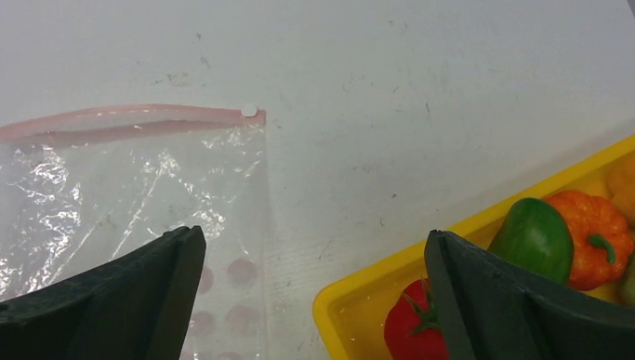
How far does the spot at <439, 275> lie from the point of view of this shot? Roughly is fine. Somewhere near 5in.
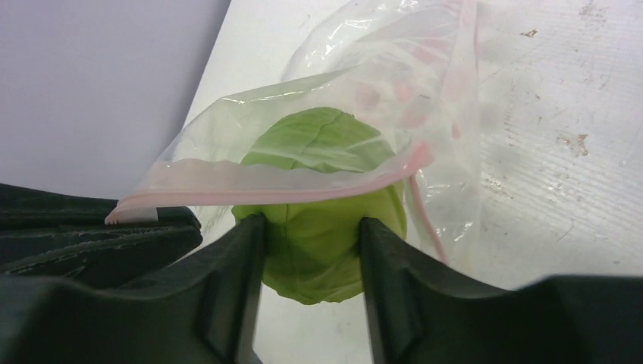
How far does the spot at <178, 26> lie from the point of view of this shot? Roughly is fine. Somewhere near 20in.
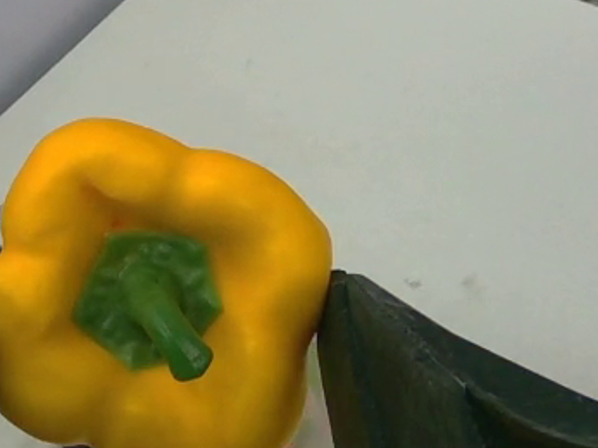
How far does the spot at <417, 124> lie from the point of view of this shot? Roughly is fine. Somewhere near 24in.
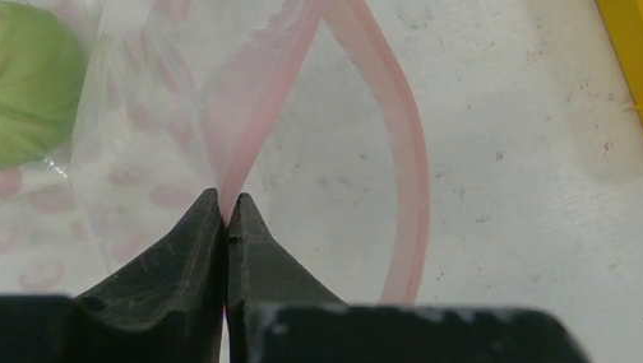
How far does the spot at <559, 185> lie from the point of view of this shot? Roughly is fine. Somewhere near 16in.
